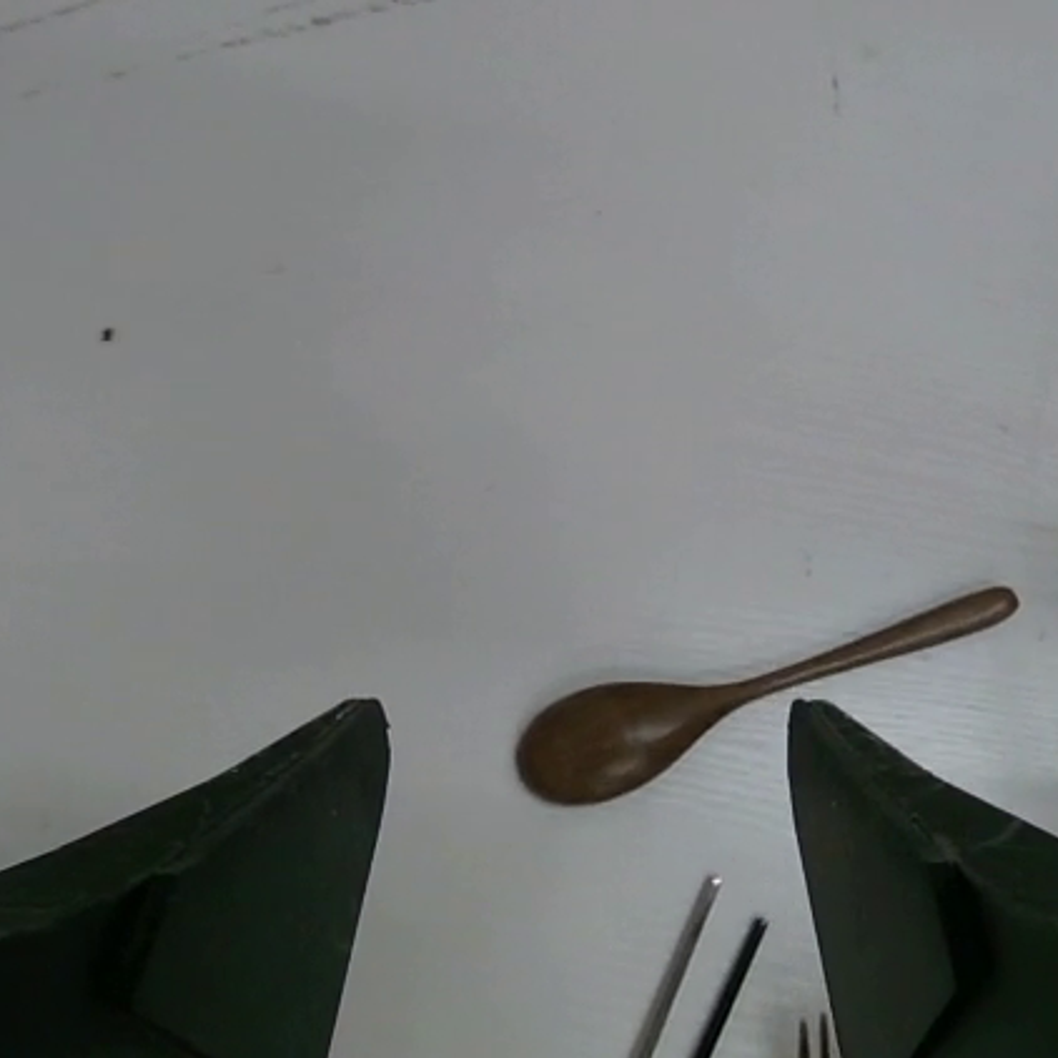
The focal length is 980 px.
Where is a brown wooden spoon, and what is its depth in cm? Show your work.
Pixel: (602, 738)
Opposite edges: (520, 769), (1015, 604)
Apparent span = √((1015 − 520)² + (769 − 604)²) = 522 px
Actual span ≈ 16.1 cm
Distance from the camera = focal length × actual span ÷ apparent span = 980 × 16.1 ÷ 522 = 30.2 cm
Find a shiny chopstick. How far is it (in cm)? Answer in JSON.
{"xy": [658, 1014], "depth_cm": 27.6}
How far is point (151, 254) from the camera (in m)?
0.303
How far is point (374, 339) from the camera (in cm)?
30.5
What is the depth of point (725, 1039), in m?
0.277
